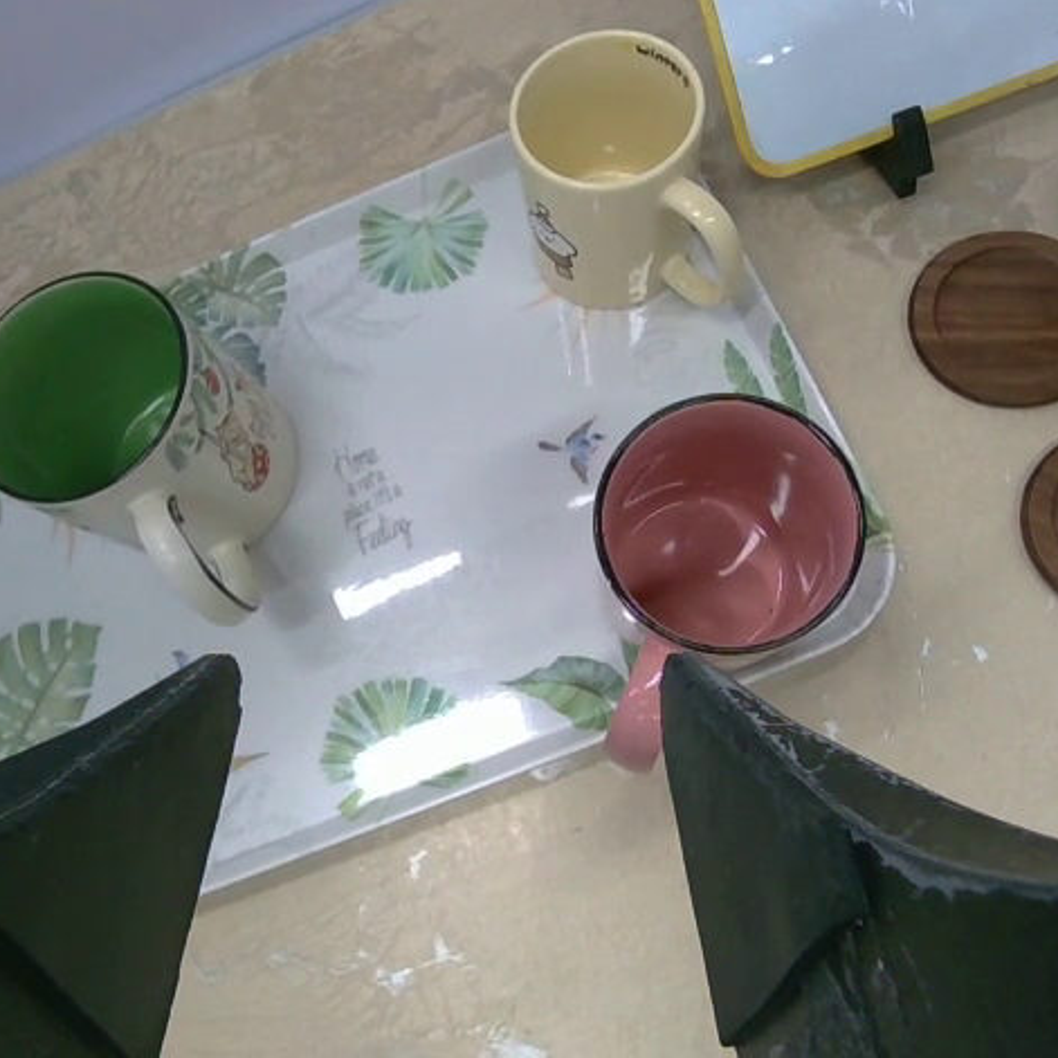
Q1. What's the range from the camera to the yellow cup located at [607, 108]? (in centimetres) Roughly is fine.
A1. 40 cm

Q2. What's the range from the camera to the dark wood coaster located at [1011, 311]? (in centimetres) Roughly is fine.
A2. 40 cm

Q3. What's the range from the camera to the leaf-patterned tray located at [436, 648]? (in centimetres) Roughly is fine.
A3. 41 cm

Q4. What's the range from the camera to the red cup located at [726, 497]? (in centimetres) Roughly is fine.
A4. 38 cm

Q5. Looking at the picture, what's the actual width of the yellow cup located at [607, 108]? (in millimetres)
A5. 73 mm

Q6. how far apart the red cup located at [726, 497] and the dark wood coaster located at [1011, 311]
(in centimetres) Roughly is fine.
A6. 17 cm

